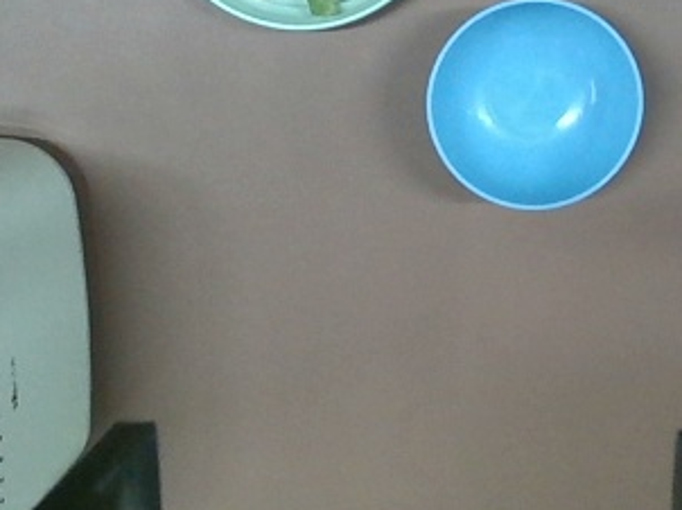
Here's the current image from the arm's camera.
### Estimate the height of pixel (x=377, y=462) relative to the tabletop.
around 0.0 cm

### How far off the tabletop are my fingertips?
around 45.0 cm

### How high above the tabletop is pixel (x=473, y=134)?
around 2.1 cm

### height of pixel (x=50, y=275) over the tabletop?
around 6.9 cm

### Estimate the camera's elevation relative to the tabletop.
around 60.0 cm

